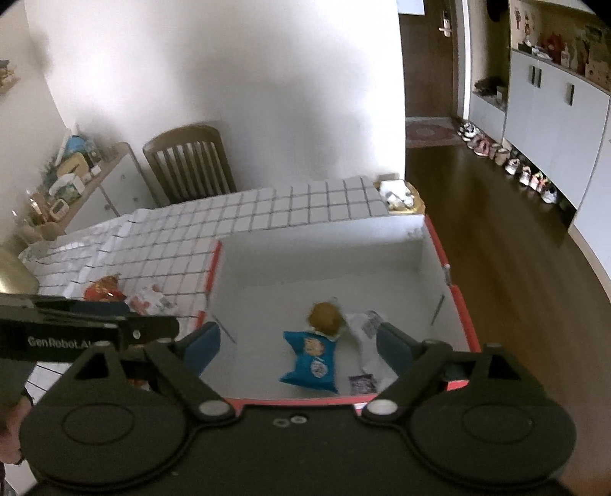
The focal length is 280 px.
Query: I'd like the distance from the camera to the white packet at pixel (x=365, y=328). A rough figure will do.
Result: approximately 0.32 m
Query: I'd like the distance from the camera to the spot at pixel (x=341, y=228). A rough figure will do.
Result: approximately 0.35 m
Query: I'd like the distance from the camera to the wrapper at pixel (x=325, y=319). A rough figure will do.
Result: approximately 0.34 m
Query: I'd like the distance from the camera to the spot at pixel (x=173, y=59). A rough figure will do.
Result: approximately 0.84 m
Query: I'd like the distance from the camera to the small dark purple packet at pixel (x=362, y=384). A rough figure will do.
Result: approximately 0.30 m
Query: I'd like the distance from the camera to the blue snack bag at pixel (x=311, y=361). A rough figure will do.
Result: approximately 0.30 m
